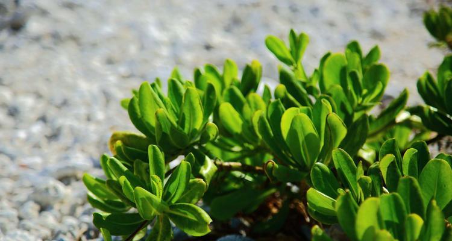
the glossy leaf at (346, 170) depth from viewpoint (m)	1.03
closest between the small rock at (69, 167) and the plant stem at (238, 167)	plant stem
more distant: the dark green leaf at (190, 219) or the gray stone at (48, 192)	gray stone
depth to the green leaf at (236, 202) (m)	1.20
